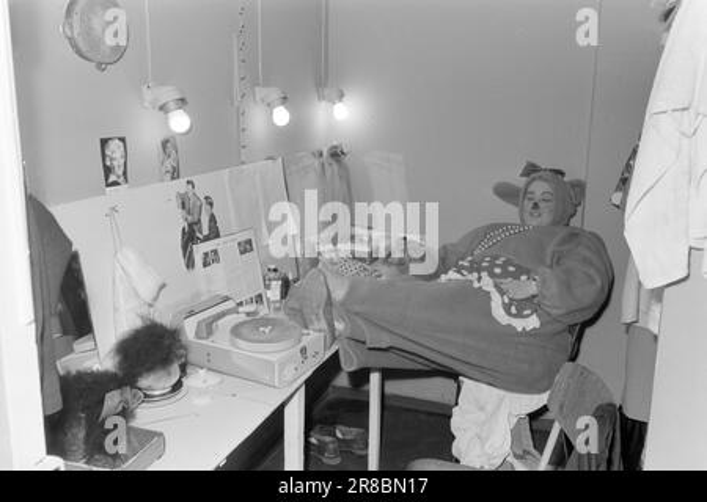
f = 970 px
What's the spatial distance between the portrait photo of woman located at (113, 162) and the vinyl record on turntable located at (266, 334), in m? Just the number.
0.60

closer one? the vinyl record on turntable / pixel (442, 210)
vinyl record on turntable

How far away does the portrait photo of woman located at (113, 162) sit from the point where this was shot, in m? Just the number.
2.52

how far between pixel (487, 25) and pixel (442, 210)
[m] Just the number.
0.68

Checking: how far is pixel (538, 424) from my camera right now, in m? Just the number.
3.55

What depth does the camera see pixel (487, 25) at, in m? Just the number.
3.37

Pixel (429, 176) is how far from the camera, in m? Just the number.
3.57

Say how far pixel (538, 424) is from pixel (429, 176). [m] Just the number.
0.99

